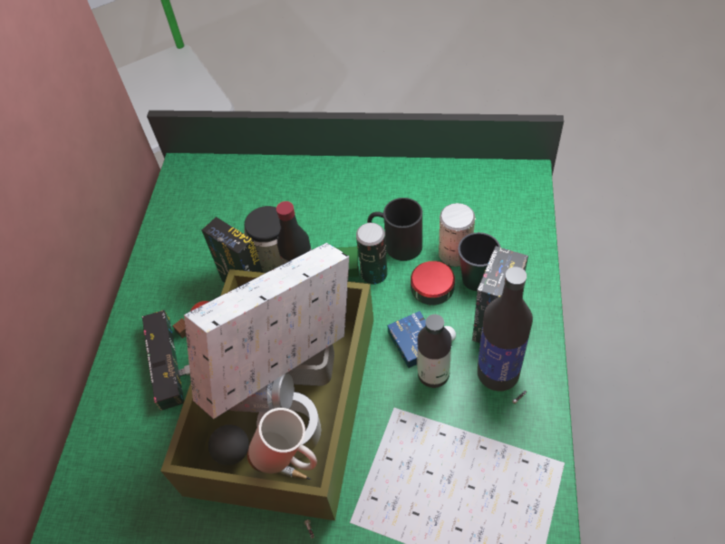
<question>Is the spot at <542, 511> less than 6 feet out from the lens? True or false?</question>
<answer>true</answer>
<question>Is the mug at <398, 237> less than 6 feet out from the lens? True or false?</question>
<answer>true</answer>
<question>Is the spot at <385, 525> less than 1.8 feet out from the lens? True or false?</question>
<answer>false</answer>
<question>Is the spot at <436, 490> less than 2 feet out from the lens? True or false?</question>
<answer>false</answer>
<question>Is the cup at <477, 254> less than 8.4 feet out from the lens? True or false?</question>
<answer>true</answer>
